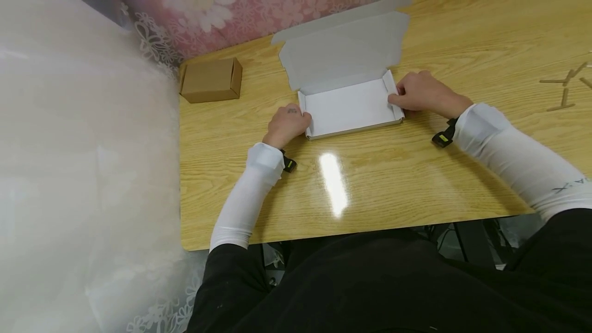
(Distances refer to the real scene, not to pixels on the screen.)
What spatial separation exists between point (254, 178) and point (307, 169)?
14.5 centimetres

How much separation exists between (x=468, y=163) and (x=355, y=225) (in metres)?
0.254

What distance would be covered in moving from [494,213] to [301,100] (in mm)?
449

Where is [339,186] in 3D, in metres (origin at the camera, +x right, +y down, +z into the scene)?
(0.102, 0.046, 0.474)

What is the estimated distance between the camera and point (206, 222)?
1.728ft

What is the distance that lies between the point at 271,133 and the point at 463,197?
0.388m

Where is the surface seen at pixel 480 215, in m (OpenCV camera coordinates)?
(0.343, 0.097, 0.404)

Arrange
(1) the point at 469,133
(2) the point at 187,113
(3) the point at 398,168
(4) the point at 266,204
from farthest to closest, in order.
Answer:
(2) the point at 187,113 → (4) the point at 266,204 → (3) the point at 398,168 → (1) the point at 469,133

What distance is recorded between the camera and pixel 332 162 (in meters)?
0.490

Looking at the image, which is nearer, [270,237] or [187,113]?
[270,237]

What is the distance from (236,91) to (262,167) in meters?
0.297

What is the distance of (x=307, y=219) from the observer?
1.556 ft

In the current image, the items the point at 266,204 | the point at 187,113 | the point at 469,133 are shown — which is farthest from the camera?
the point at 187,113

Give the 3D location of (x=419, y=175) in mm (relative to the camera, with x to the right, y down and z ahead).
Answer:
(254, 19, 443)

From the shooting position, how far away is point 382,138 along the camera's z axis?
0.478 m

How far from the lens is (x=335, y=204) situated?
46.6 centimetres

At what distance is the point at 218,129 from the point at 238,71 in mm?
174

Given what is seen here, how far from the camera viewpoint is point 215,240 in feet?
1.277

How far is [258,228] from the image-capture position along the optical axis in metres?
0.496

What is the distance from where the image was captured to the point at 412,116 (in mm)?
466

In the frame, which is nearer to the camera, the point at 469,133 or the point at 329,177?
the point at 469,133

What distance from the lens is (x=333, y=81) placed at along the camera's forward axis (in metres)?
0.513

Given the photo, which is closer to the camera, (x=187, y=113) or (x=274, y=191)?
(x=274, y=191)
